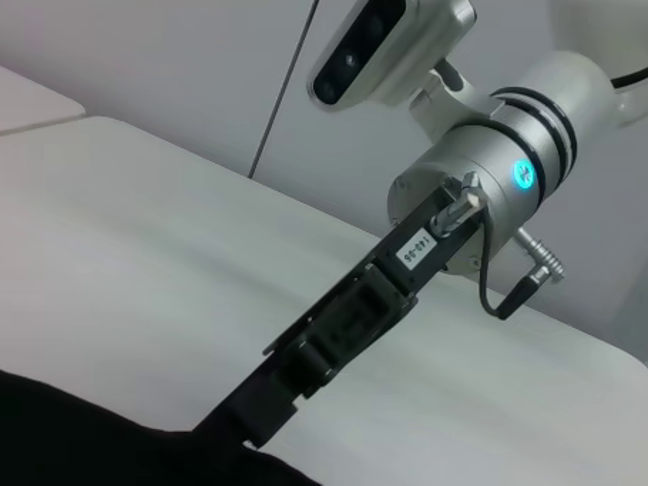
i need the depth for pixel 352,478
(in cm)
44.8cm

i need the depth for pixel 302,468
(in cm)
43.9cm

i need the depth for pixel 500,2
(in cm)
79.7cm

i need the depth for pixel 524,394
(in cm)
64.0cm

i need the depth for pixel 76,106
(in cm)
86.5cm

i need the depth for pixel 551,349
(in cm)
75.5cm

